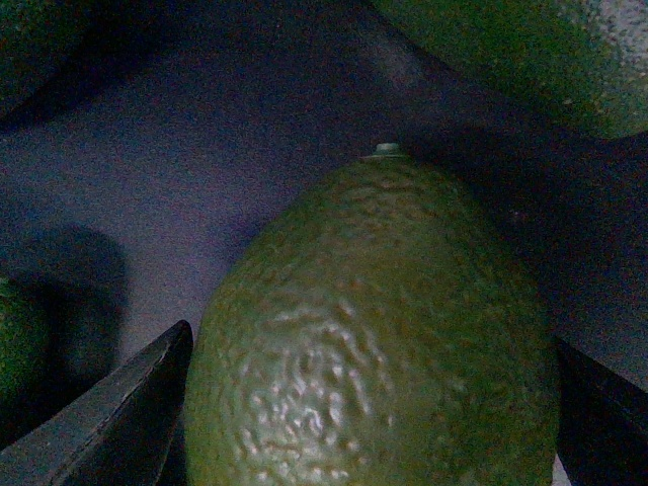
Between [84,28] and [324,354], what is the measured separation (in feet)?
0.317

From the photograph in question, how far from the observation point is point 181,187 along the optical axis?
11.1 centimetres

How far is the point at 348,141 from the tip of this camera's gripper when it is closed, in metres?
0.051

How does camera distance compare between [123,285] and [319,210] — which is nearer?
[319,210]

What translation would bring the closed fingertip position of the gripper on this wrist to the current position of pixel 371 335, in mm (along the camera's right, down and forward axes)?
(-1, -10, -44)

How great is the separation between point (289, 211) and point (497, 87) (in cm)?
5.2

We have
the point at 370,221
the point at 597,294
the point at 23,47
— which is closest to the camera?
the point at 370,221

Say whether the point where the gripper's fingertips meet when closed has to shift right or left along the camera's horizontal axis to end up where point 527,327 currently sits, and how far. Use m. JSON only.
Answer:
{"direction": "right", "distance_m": 0.025}

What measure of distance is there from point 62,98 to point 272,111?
5.9 centimetres

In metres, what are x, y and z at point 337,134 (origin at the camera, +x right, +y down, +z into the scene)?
(0.004, -0.030, 0.107)

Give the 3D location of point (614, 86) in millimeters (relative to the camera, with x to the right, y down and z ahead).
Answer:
(52, -29, 71)

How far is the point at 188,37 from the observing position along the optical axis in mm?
109

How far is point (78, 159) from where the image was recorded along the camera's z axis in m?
0.111

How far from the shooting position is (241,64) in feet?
0.354

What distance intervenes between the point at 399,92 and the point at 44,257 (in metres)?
0.108

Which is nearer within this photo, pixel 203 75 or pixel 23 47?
pixel 23 47

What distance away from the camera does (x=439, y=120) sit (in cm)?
10.5

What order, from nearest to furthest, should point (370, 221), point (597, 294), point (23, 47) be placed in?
point (370, 221) < point (23, 47) < point (597, 294)

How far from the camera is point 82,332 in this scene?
0.370 ft

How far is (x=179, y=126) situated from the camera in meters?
0.110

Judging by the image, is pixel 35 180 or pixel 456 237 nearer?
pixel 456 237

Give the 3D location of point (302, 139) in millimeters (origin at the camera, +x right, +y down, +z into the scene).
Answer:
(-6, -29, 108)

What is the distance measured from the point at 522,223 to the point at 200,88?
3.69 inches

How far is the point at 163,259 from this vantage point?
0.111 metres

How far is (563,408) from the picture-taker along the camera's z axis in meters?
0.081

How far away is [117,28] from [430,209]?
0.101 meters
